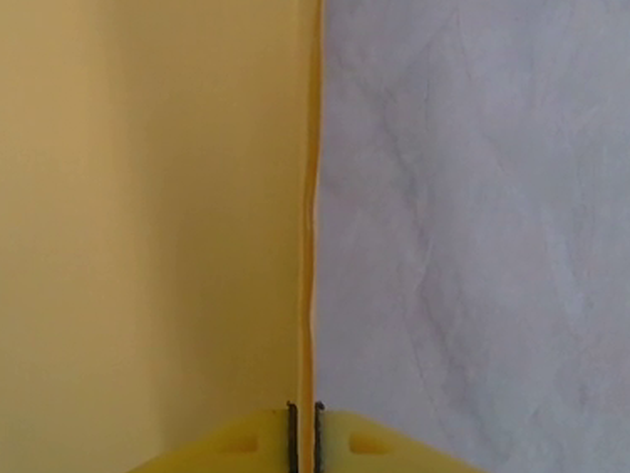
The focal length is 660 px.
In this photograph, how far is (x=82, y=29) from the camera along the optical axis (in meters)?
0.150

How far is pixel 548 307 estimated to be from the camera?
26.7 cm

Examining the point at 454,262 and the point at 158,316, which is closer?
the point at 158,316

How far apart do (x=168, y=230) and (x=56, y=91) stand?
0.042m

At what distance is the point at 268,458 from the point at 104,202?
0.098 metres

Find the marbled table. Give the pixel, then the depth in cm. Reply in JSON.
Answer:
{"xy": [572, 135], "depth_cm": 26.1}

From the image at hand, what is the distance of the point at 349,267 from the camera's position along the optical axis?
0.201 metres

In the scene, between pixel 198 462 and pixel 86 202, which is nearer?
pixel 198 462

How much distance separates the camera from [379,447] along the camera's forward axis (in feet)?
0.263

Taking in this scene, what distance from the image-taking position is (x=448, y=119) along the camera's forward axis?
219mm

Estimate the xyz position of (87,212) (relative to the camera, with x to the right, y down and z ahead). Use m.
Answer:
(-0.055, -0.006, 0.157)

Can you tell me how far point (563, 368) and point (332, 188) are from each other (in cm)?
14.8

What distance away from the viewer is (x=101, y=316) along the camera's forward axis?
0.160 meters

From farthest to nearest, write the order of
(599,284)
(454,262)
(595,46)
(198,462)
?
(599,284)
(595,46)
(454,262)
(198,462)

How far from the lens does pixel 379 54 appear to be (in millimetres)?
197

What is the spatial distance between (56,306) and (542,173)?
0.597 ft

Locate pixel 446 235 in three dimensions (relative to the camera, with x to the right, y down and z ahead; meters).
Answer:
(0.045, 0.000, 0.226)

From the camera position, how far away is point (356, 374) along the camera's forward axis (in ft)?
0.687

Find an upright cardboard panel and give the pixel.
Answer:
[20, 135]
